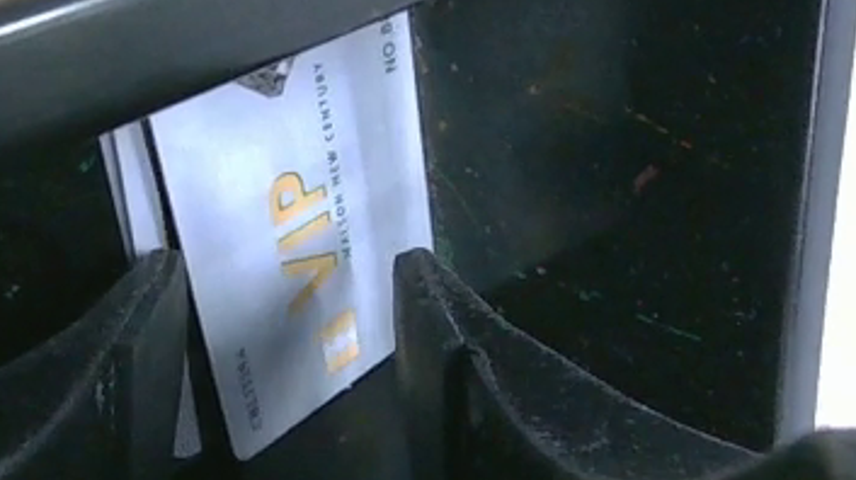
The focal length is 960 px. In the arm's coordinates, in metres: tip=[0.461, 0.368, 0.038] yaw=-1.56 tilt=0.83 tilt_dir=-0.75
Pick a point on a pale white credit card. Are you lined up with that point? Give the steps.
Pale white credit card: pixel (292, 166)
Where the gripper would land if lowered vertically: (237, 238)
Error right in the picture ≈ 0.011 m
Error up in the picture ≈ 0.011 m
Picture right, in the arm's axes = (cos(yaw), sin(yaw)) = (cos(-1.56), sin(-1.56)) = (0.011, -1.000)
Picture up, in the arm's axes = (-sin(yaw), cos(yaw)) = (1.000, 0.011)
Move = error right × picture right + error up × picture up = 0.011 × (0.011, -1.000) + 0.011 × (1.000, 0.011) = (0.011, -0.011) m
New position = tip + move = (0.461, 0.368) + (0.011, -0.011) = (0.472, 0.357) m
Length of the move = √(0.011² + (-0.011)²) = 0.016 m
Lined up (within 0.02 m)? 0.016 < 0.02, so yes
